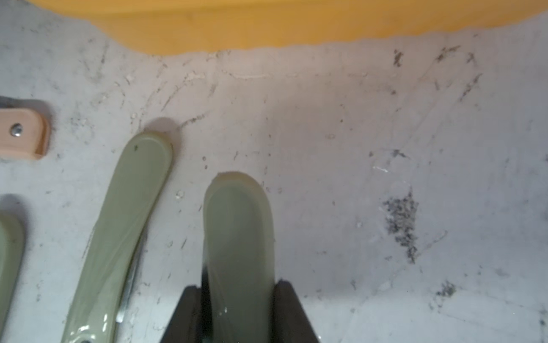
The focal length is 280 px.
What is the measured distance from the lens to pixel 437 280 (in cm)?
14.6

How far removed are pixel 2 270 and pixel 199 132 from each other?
10.3 cm

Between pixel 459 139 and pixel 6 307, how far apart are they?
22.3 centimetres

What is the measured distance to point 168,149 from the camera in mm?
128

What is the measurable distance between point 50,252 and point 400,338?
165 mm

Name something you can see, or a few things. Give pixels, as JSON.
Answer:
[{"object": "olive-green knife", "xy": [236, 232]}]

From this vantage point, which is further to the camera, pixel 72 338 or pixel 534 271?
pixel 534 271

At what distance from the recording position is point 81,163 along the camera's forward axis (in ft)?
0.419

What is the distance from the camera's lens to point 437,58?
0.147 meters

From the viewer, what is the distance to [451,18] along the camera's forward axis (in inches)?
5.04

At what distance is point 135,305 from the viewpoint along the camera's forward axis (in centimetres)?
13.0

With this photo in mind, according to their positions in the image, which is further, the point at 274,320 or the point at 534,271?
the point at 534,271

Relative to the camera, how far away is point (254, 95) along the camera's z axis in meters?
0.137

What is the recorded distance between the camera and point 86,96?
0.419ft

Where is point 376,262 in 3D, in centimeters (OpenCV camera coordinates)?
(4.5, 3.8, 14.3)

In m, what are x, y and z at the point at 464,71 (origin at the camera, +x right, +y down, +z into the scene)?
(0.091, -0.046, 0.148)

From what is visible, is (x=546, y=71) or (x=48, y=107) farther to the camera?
(x=546, y=71)

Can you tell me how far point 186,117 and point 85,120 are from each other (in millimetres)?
50
